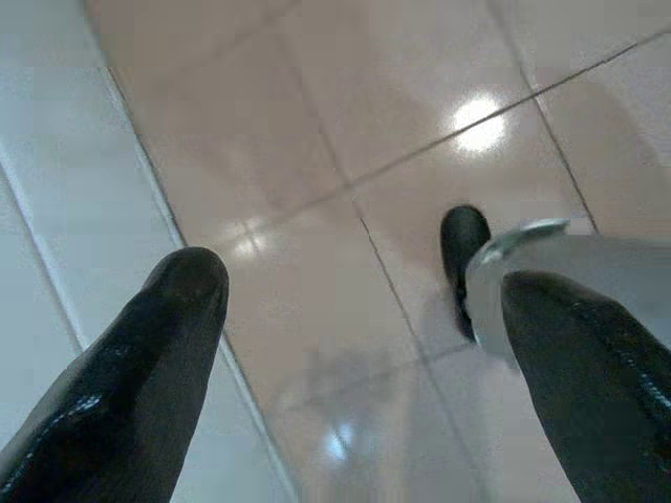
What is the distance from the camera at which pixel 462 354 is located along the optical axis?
0.637 m

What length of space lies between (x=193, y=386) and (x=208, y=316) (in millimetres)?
14

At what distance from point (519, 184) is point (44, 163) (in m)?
0.618

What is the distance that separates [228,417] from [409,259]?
0.377 meters

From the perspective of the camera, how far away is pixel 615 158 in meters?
0.560

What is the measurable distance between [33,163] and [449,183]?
0.535 meters

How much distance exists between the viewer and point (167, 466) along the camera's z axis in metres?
0.071

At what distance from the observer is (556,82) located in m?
0.568

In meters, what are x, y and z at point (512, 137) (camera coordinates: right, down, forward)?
(0.244, -0.162, 0.590)

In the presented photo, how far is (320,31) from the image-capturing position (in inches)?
25.21

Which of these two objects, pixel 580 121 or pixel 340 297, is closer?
pixel 580 121

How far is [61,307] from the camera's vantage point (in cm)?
44.8

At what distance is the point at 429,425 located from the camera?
2.163ft

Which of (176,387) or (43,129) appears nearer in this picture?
(176,387)

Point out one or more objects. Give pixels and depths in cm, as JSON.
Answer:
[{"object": "glossy tan floor tiles", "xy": [315, 135], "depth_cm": 65.7}]

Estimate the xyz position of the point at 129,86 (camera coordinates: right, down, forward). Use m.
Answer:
(-0.362, -0.290, 0.728)

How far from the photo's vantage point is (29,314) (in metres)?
0.413

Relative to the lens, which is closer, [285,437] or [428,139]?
[428,139]
